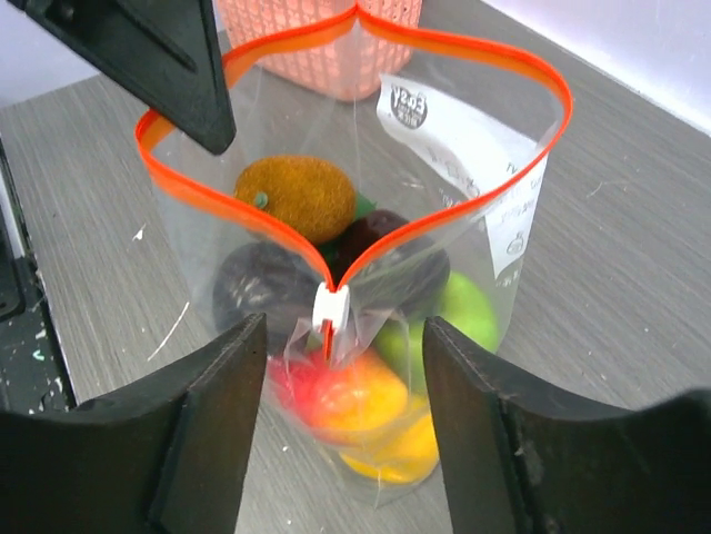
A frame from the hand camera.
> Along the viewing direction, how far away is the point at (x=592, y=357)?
0.359 meters
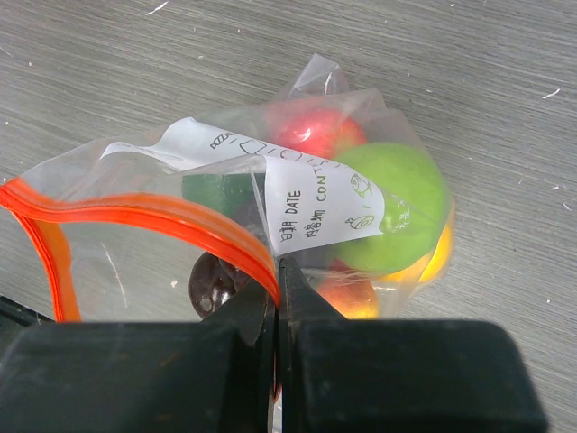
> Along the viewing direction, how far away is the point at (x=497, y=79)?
0.274 meters
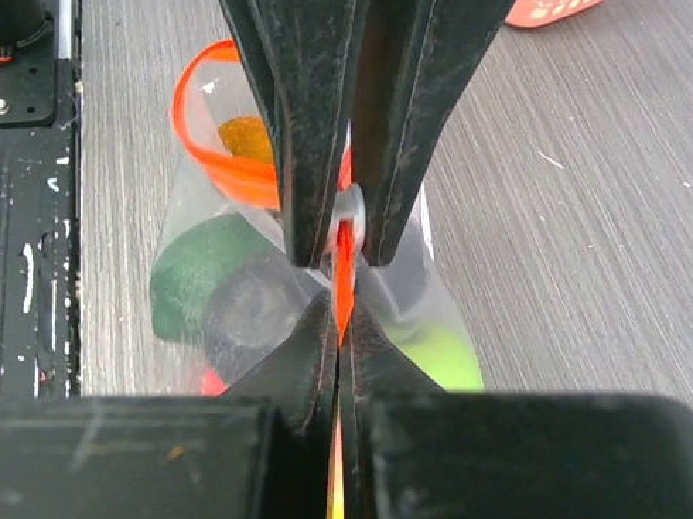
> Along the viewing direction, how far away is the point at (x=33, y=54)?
0.433 meters
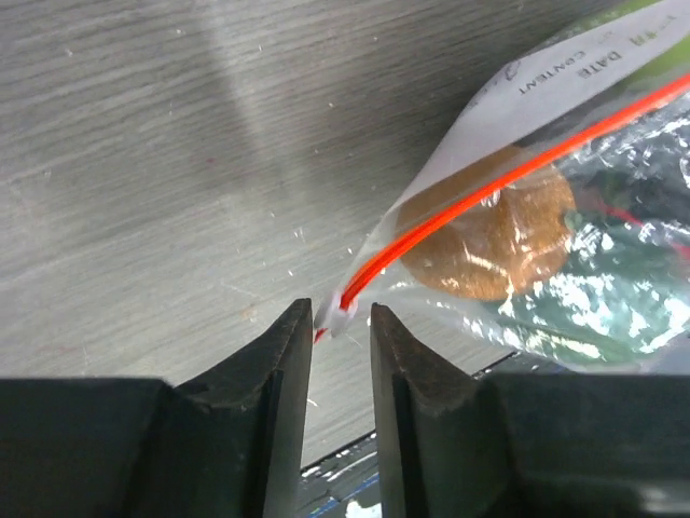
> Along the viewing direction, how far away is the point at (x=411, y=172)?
0.221 meters
